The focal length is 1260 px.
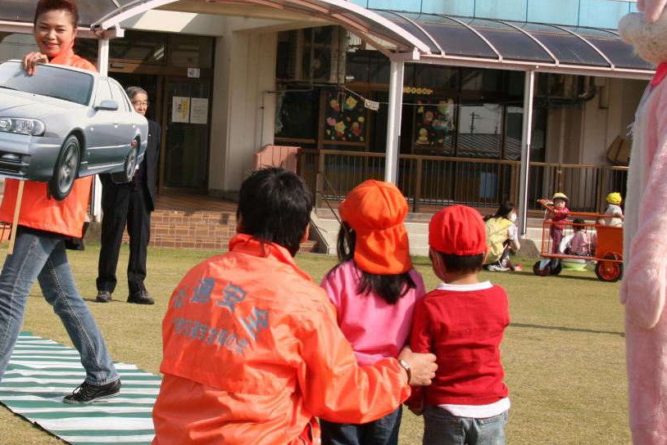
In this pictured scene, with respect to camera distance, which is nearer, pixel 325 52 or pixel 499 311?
pixel 499 311

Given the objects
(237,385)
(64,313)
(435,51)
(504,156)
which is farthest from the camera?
(504,156)

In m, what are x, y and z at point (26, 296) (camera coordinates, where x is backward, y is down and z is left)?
(-5.91, 0.35, 1.45)

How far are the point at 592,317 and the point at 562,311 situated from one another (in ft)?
1.55

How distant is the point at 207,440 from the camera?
3.56 m

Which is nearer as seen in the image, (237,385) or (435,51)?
(237,385)

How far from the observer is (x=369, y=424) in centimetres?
411

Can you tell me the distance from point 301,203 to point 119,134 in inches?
103

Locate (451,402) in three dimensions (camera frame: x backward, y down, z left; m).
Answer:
(-3.97, 0.57, -0.37)

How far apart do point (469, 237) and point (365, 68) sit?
1963 centimetres

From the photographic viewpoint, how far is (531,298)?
1380cm

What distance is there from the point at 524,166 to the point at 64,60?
49.5ft

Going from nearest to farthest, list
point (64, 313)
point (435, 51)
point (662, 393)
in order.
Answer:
point (662, 393) → point (64, 313) → point (435, 51)

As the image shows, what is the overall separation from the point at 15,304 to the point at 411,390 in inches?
101

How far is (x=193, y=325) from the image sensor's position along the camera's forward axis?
11.9ft

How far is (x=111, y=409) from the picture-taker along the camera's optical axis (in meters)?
5.99

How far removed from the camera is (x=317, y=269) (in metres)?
15.9

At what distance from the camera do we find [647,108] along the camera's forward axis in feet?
14.5

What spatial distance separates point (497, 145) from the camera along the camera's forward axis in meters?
24.7

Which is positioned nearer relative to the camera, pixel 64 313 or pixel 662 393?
pixel 662 393

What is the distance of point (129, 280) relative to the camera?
35.0 ft

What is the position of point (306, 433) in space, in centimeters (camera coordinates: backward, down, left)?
(-376, 63, 8)

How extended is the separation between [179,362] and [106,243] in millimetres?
7121
